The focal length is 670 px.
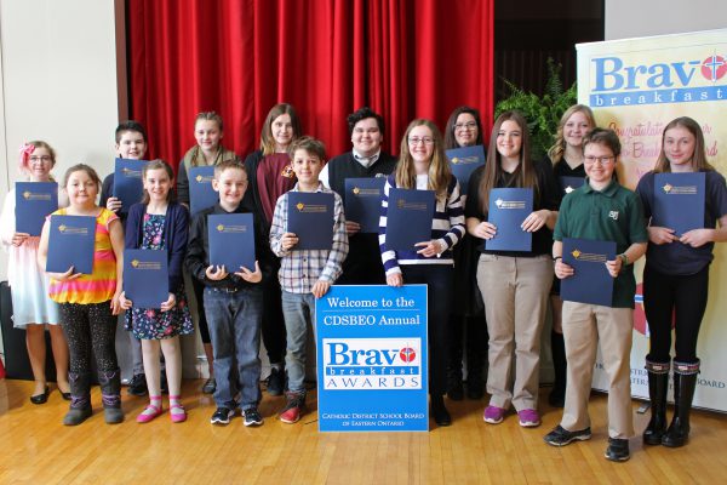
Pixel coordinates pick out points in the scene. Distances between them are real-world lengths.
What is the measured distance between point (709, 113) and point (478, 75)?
1.30 m

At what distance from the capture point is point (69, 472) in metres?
2.76

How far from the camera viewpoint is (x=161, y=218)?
10.6ft

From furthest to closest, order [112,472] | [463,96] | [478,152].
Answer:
[463,96]
[478,152]
[112,472]

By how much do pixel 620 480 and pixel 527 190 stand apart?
125 cm

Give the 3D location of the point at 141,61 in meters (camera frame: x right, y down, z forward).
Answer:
(-1.40, -1.14, 4.18)

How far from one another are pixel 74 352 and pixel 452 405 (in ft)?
6.40

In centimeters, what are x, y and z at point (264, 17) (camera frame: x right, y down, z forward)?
(-60, -136, 402)

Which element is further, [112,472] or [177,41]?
[177,41]

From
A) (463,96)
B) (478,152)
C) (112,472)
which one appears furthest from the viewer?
(463,96)

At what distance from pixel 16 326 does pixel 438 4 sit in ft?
9.91

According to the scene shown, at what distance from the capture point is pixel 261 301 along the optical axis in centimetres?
325

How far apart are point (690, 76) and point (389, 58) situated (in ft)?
5.34

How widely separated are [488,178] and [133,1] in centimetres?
255

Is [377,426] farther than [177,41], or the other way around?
[177,41]

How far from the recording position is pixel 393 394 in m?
3.13

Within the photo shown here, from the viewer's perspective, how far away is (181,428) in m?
3.21

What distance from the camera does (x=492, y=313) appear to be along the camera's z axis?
3182mm

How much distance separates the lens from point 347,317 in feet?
10.2

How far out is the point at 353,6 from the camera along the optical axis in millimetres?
3994

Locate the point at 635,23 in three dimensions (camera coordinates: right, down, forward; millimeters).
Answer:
(1499, -1206, 3666)

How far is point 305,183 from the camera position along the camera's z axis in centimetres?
317

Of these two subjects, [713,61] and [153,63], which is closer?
[713,61]
